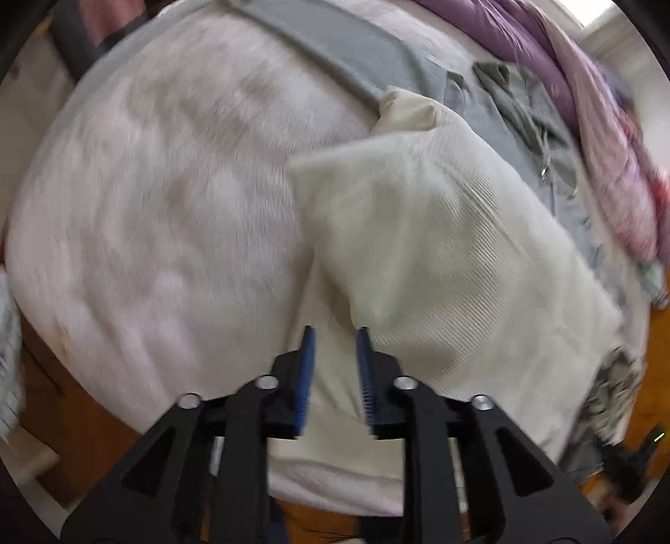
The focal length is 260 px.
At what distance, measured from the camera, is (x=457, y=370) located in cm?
15.5

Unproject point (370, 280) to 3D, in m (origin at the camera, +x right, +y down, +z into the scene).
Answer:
(0.022, 0.007, 0.151)

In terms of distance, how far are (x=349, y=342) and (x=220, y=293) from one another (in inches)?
4.17

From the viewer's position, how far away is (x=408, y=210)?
0.15 m

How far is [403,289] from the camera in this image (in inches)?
6.14

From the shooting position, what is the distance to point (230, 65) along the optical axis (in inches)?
8.15

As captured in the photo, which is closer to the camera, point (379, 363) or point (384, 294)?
point (379, 363)

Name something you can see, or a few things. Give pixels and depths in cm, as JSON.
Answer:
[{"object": "white fleecy cover", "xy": [167, 209], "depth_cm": 18.1}, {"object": "cream knitted garment", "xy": [439, 260], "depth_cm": 15.5}, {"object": "grey zip hoodie", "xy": [523, 126], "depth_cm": 29.9}]

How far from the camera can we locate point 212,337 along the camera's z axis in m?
0.18

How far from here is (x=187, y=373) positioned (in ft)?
0.56

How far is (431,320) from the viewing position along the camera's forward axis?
15.5 cm

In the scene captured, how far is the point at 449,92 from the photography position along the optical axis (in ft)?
0.89

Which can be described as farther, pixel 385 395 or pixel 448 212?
pixel 448 212

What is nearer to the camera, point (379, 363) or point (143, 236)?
point (379, 363)

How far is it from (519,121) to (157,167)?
0.52 metres

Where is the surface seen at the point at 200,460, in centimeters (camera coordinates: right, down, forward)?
(-3.6, 5.2, 4.8)

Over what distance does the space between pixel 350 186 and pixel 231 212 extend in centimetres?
10.5

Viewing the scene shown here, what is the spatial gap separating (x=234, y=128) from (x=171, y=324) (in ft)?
0.60
